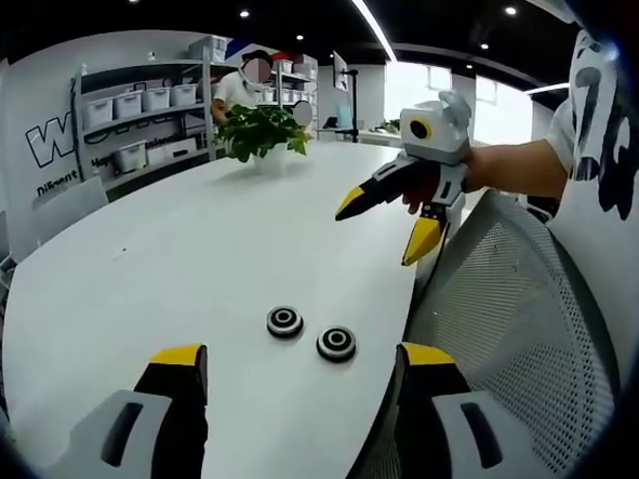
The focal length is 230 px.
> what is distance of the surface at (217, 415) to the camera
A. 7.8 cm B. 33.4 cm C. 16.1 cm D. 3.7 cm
C
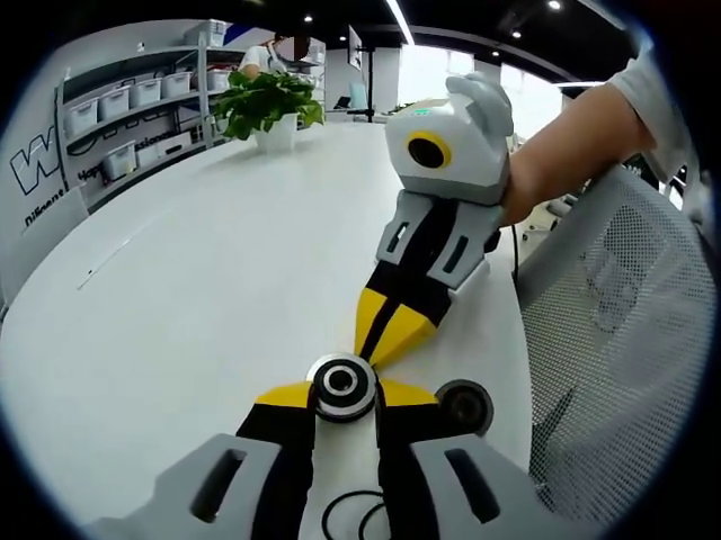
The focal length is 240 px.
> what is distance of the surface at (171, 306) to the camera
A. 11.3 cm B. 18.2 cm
B
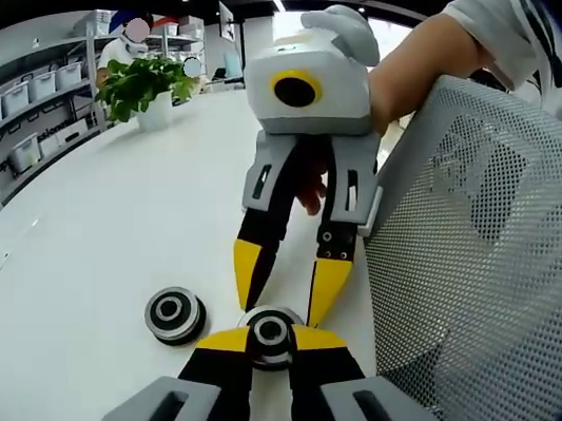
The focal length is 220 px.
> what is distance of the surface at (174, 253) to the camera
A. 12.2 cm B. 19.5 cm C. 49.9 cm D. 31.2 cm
B
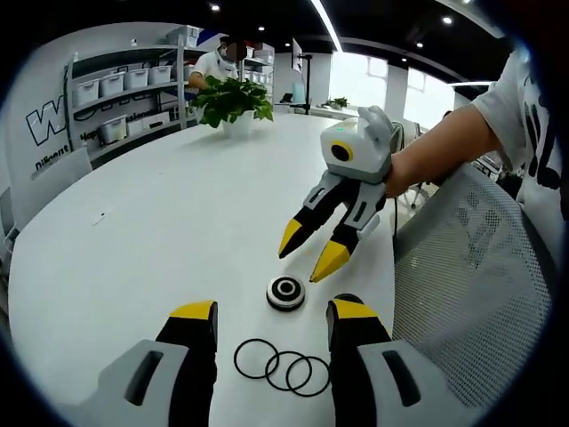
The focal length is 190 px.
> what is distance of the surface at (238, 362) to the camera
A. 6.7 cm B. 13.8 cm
B
